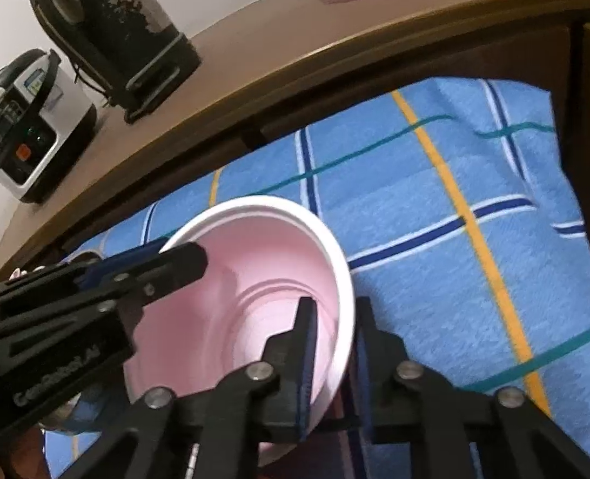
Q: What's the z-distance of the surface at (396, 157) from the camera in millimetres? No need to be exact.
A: About 190 millimetres.
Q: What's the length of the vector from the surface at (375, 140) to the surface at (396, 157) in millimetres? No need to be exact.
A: About 26 millimetres.
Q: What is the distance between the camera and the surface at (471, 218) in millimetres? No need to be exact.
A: About 148 millimetres.
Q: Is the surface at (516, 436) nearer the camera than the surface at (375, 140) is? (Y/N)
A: Y.
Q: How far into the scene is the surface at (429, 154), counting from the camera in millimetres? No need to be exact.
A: About 179 millimetres.
